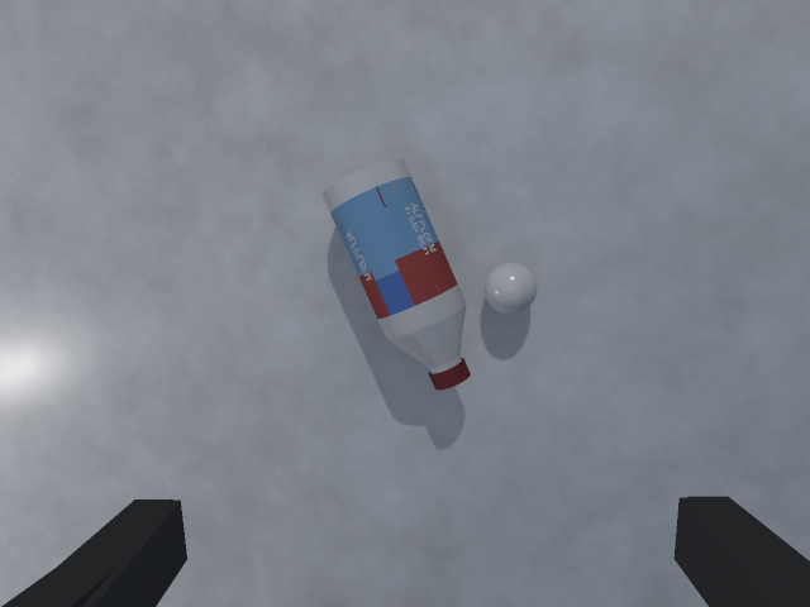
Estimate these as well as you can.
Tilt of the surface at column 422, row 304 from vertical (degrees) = 79°
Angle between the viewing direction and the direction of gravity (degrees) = 10°
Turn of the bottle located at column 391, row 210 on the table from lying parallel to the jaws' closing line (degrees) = 67°
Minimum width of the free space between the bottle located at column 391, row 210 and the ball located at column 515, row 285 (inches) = 0.7 inches
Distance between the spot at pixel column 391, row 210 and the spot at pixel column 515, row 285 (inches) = 4.2 inches
